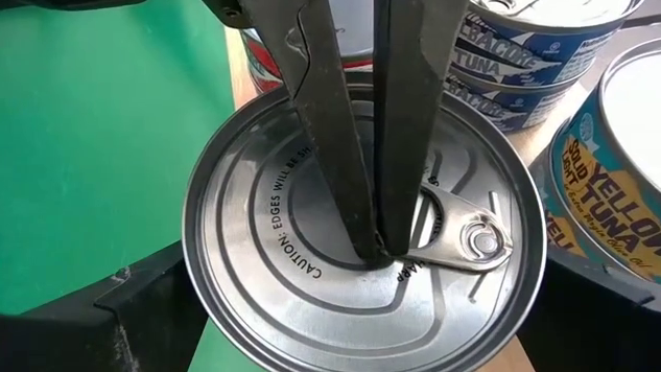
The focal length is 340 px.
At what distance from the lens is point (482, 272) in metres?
0.076

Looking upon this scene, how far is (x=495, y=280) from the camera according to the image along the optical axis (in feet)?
0.247

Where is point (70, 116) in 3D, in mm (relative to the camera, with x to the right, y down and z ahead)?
(-301, -80, 388)

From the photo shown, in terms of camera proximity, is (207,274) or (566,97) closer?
(207,274)

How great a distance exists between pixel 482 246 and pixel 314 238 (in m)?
0.039

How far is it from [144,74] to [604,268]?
48.2cm

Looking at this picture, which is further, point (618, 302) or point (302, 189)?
point (302, 189)

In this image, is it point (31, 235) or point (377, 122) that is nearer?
point (377, 122)

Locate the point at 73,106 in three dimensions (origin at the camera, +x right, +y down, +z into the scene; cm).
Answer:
(-30.4, -9.5, 39.7)

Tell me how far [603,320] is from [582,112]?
0.250 ft

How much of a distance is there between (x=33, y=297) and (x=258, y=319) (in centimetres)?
32.2

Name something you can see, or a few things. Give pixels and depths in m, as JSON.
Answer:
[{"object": "yellow-labelled can", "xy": [612, 196], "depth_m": 0.098}, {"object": "silver-lidded can", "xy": [308, 258], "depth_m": 0.079}]

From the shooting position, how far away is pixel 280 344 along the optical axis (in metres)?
0.070

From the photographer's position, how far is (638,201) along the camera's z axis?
9.2 centimetres

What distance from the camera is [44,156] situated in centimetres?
35.9

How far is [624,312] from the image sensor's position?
61mm

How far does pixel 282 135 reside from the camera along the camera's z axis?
9.0 centimetres

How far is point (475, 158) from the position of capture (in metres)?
0.087
